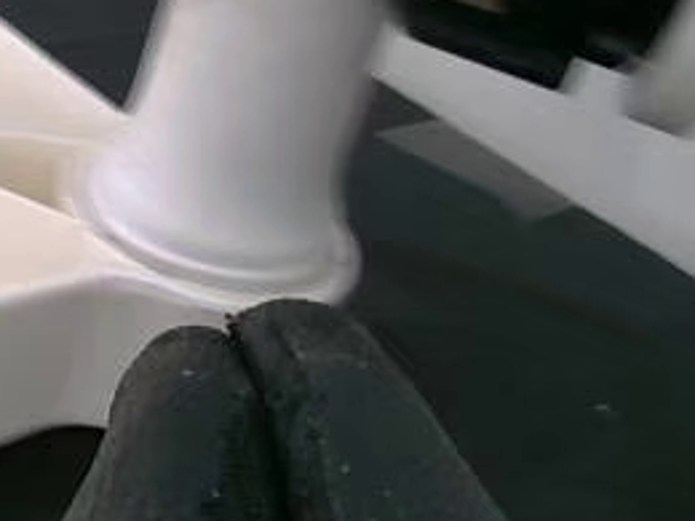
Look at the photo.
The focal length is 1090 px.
Operator: Depth reading at the spot at pixel (191, 49)?
Robot: 20.2 cm
Operator: Am I right that the spot at pixel (442, 268) is closer to the camera than the spot at pixel (597, 180), or not? Write 1 for yes and 0 for no.
Robot: 1
Operator: distance camera the spot at pixel (463, 180)
Robot: 41.2 cm
Operator: Relative to the camera, is the spot at pixel (592, 177) farther off than the spot at pixel (546, 378)? Write 1 for yes and 0 for no.
Robot: 1
Operator: How far away from the viewer does the spot at pixel (447, 207) sit?
Robot: 39.0 cm
Operator: Distance of the spot at pixel (191, 49) relative to the spot at pixel (442, 268)?
Robot: 16.6 cm
